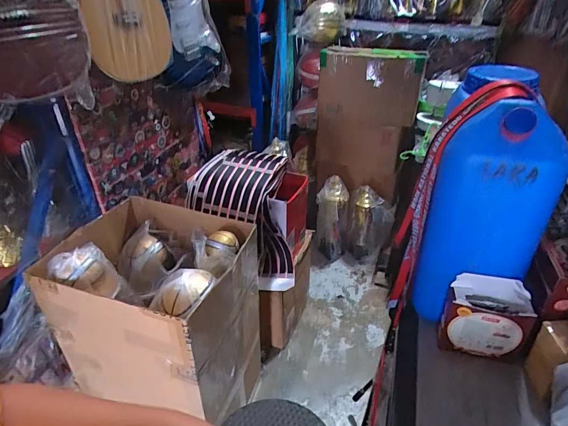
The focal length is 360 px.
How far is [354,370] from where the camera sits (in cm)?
145.5

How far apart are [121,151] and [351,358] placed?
125.2 cm

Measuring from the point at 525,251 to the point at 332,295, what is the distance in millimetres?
1296

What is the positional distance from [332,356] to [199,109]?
125.7 centimetres

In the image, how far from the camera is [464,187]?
0.552 m

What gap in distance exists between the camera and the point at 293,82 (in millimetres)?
2370

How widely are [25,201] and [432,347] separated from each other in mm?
1294

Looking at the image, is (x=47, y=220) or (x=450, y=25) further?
(x=450, y=25)

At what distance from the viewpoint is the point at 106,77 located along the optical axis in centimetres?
124.2

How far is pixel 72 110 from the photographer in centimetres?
113.5

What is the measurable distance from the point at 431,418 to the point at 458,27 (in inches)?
94.21

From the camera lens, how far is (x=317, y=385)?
1409 millimetres

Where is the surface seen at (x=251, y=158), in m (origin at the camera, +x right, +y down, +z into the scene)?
(-0.124, -0.207, 1.359)

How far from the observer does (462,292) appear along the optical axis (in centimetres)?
60.9

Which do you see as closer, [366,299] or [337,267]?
[366,299]

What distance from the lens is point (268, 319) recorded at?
1.478 m

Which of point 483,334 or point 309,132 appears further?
point 309,132

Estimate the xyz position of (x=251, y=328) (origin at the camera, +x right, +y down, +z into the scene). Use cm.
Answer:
(-13.4, 47.3, 147.4)

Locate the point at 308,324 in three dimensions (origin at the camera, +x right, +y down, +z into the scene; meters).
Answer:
(0.115, 0.515, 1.645)

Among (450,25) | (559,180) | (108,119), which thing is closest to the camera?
(559,180)

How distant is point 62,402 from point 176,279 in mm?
530

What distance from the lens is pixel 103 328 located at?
89.6 centimetres

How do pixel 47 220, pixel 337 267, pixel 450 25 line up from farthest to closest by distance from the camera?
1. pixel 450 25
2. pixel 337 267
3. pixel 47 220
